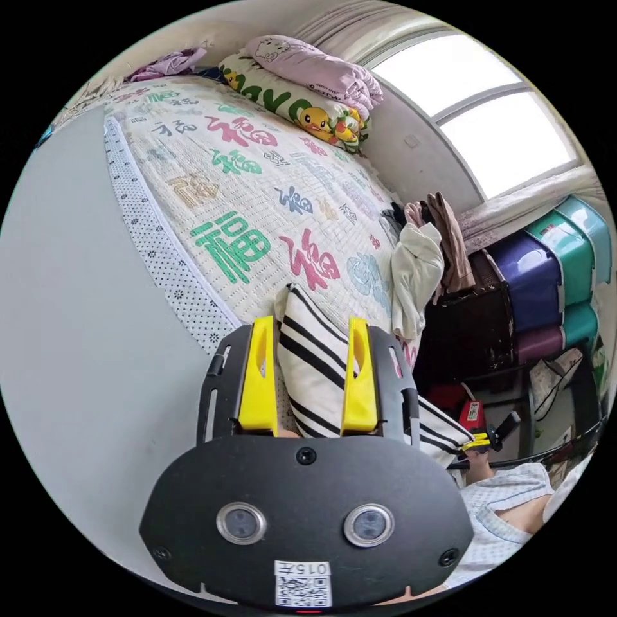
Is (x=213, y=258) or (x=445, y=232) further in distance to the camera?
(x=445, y=232)

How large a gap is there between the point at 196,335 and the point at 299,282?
15.8 centimetres

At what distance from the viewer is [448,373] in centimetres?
83.7

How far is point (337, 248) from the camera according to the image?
1.144 feet

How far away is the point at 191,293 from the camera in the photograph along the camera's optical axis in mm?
164

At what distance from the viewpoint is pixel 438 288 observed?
1.834ft

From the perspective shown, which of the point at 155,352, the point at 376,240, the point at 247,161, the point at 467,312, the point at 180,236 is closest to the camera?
the point at 155,352

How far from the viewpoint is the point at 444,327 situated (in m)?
0.760

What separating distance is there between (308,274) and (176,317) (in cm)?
19.6

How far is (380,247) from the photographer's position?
1.580ft

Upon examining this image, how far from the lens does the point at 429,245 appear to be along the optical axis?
399 mm

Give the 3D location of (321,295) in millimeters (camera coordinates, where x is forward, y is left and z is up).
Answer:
(281, -17, 30)

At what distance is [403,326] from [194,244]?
17.30 inches

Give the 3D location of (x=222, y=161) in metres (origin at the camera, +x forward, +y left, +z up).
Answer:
(0.238, 0.164, 0.283)

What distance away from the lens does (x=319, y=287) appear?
283 mm

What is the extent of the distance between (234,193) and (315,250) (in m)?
0.170

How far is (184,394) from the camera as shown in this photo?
131mm

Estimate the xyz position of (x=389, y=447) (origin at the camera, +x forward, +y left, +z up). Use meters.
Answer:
(0.046, -0.026, -0.043)

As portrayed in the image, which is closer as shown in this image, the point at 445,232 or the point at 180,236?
the point at 180,236

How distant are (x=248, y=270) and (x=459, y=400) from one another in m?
1.115

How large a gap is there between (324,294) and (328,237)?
135 millimetres

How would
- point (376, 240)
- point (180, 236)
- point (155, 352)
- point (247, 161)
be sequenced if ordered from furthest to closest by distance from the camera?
1. point (376, 240)
2. point (247, 161)
3. point (180, 236)
4. point (155, 352)

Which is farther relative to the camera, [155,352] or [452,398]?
[452,398]
